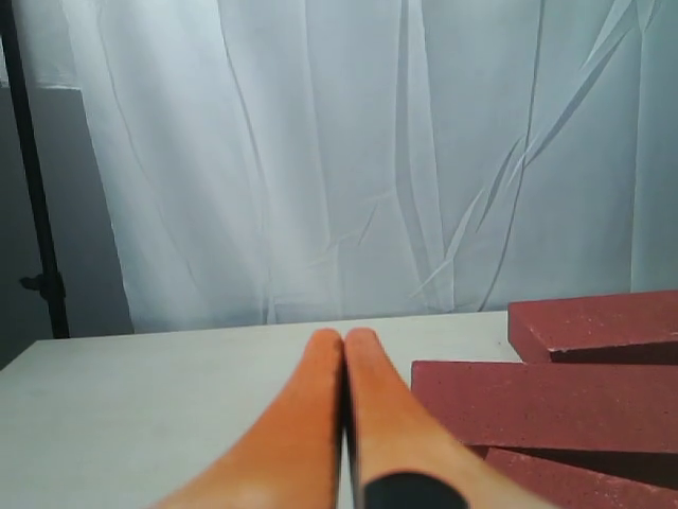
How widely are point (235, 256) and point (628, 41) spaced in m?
0.564

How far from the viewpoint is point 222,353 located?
65.9cm

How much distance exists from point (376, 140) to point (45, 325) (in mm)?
562

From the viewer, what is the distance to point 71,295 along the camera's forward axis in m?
0.766

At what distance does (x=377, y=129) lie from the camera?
67.1cm

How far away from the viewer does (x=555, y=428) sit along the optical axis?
1.305ft

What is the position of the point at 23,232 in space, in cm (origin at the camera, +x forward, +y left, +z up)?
(75.4, 44.9, -0.3)

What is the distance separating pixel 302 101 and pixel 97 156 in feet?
0.930

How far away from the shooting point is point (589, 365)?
48.2cm

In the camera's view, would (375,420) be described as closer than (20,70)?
Yes

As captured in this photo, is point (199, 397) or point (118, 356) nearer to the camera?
point (199, 397)

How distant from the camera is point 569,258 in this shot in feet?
2.308

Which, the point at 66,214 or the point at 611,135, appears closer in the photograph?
the point at 611,135

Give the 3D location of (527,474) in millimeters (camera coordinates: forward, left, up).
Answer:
(351, -126, -163)

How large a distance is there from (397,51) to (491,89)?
0.412 ft

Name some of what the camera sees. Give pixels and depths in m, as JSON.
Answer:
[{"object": "bricks", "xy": [551, 404], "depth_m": 0.427}, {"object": "dark stand", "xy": [38, 212], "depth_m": 0.734}]

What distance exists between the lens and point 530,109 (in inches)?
25.86

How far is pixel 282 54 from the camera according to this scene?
2.135ft
